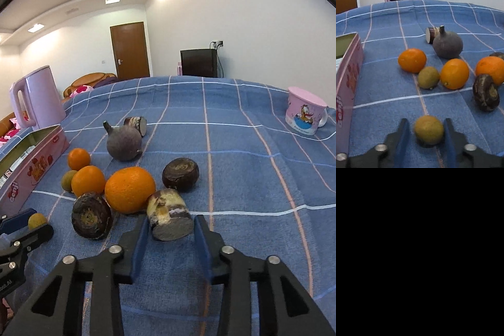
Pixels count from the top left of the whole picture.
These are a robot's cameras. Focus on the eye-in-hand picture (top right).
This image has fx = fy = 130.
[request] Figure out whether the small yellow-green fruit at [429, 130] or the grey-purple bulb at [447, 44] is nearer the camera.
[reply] The small yellow-green fruit
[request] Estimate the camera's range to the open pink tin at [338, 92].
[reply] 10.7 centimeters
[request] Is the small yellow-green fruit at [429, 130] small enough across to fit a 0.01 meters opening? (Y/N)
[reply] N
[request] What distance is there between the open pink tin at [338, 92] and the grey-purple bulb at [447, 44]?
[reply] 16.0 centimeters
